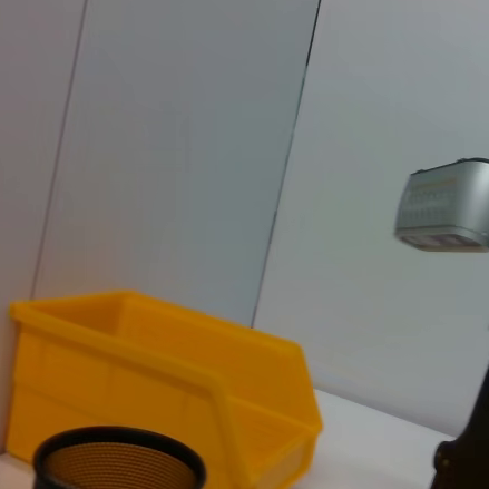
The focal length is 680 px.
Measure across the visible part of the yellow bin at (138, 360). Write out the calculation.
Real span ≈ 23.9 cm
Edge pixels: (16, 365), (320, 419)
Span in the image = √((320 − 16)² + (419 − 365)²) = 309 px
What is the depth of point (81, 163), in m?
0.542
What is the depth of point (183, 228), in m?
0.698
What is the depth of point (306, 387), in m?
0.562
